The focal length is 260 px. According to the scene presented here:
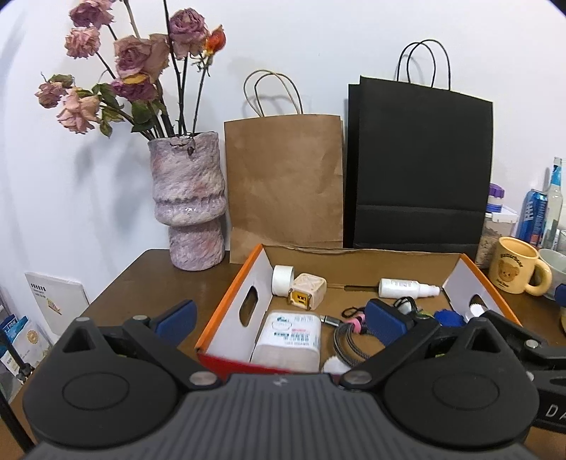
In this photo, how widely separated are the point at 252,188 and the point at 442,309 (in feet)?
1.20

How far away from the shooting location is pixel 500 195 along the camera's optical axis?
1.206 feet

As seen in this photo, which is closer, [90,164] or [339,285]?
[339,285]

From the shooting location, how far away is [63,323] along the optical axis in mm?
757

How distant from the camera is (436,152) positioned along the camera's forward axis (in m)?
0.35

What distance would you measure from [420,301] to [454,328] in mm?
321

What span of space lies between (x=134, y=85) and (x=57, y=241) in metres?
0.66

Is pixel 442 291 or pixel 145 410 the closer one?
pixel 145 410

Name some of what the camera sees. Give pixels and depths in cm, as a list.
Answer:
- black paper bag (421, 170): 36.6 cm
- white tape roll (282, 278): 37.3 cm
- brown paper bag (283, 184): 44.0 cm
- cream cube (307, 294): 35.1 cm
- orange-edged cardboard box (230, 301): 27.4 cm
- white pack (292, 336): 25.4 cm

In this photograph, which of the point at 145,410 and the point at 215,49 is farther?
the point at 215,49

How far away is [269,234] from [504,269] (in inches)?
17.64

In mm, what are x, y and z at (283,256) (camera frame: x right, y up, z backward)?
(2, -31, -405)

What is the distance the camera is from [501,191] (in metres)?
0.36

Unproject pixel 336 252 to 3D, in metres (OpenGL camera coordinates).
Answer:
(0.082, -0.024, -0.388)

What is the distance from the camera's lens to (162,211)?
0.41 m

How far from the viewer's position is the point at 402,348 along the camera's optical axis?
0.07 m

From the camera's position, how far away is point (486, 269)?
423 millimetres

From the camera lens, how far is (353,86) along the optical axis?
0.39 m
